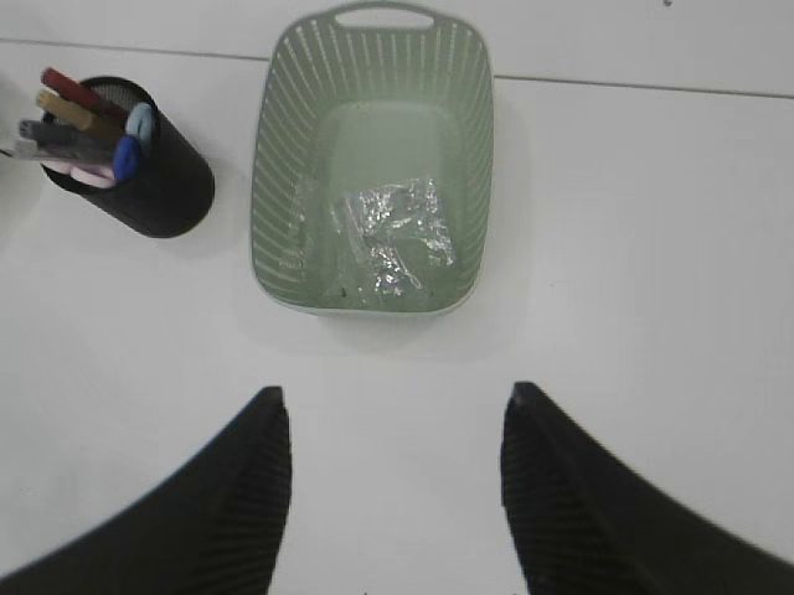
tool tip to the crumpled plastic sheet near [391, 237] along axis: 0.335 meters
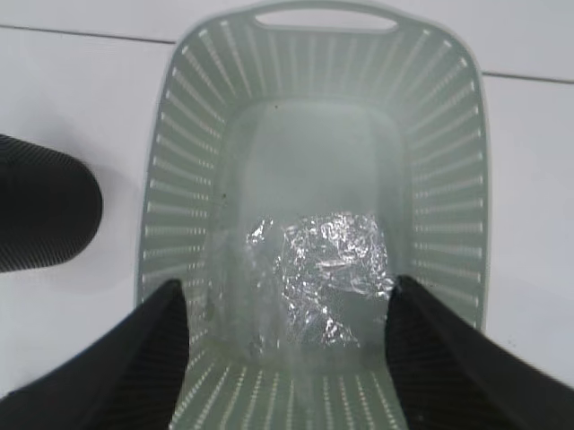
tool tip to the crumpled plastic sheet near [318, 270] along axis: 0.137 meters
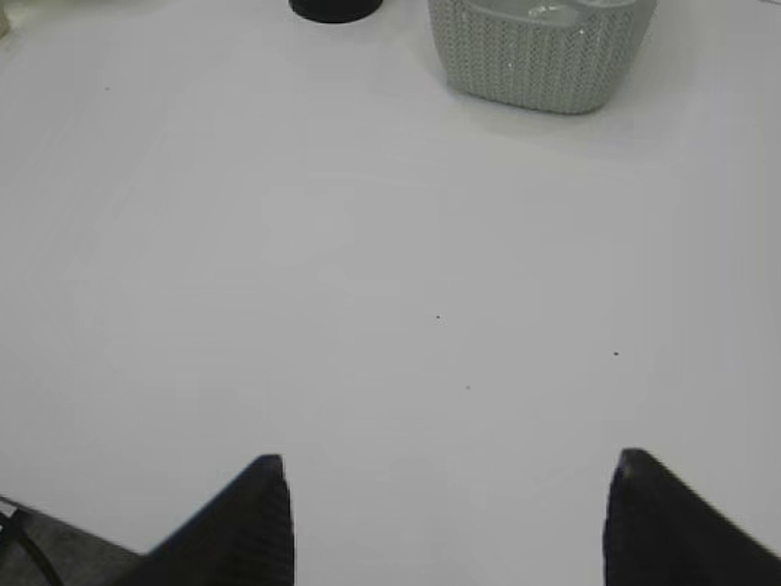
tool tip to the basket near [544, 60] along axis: 0.392 meters
